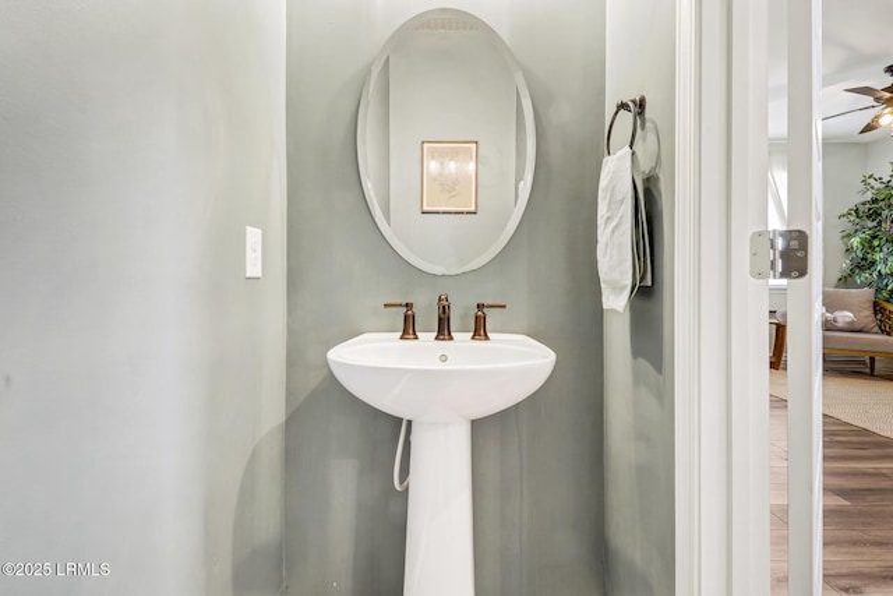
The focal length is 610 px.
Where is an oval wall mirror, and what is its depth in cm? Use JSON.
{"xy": [447, 143], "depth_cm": 170.8}
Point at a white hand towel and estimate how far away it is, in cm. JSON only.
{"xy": [621, 231], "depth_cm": 139.8}
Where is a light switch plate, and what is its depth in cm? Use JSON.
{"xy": [254, 253], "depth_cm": 146.5}
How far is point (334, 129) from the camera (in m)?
1.712
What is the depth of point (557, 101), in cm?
172.3
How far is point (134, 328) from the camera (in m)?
0.988
